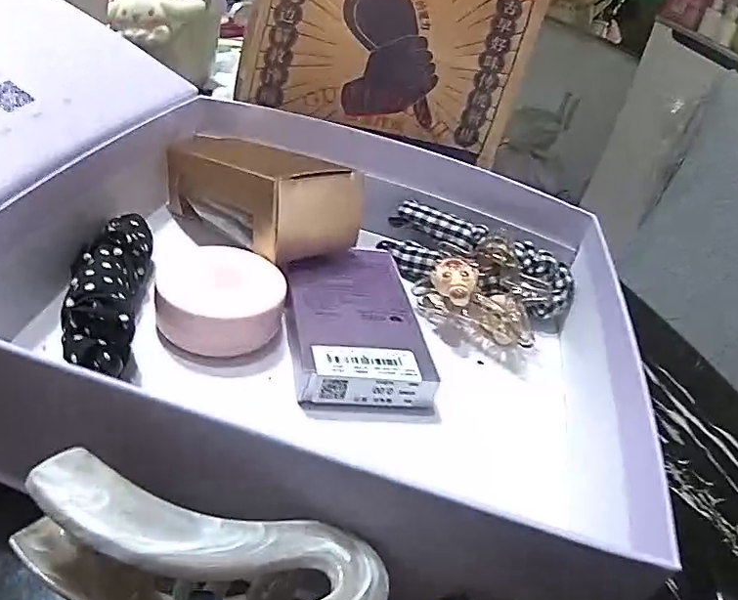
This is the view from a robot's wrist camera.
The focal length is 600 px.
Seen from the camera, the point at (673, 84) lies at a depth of 1479 millimeters.
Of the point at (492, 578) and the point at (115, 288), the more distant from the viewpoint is the point at (115, 288).
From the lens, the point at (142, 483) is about 136 millimeters away.
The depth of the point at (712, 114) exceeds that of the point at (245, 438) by 643 millimeters.
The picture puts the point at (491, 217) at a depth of 311 millimeters.
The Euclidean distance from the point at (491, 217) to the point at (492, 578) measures 217 millimeters.
